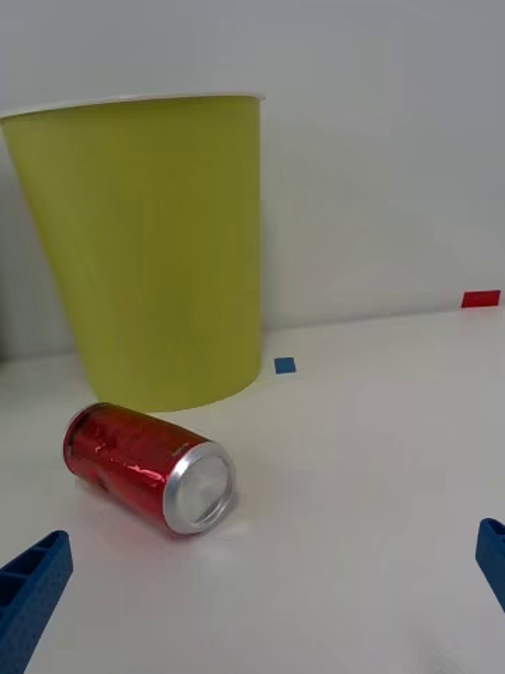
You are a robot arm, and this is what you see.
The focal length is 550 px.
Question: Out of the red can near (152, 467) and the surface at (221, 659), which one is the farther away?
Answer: The red can near (152, 467).

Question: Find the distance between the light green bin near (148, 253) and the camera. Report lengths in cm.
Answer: 40.2 cm.

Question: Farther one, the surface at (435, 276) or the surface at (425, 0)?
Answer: The surface at (435, 276).

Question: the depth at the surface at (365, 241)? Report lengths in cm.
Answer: 59.7 cm.

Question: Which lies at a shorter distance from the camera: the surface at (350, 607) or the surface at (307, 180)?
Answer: The surface at (350, 607).

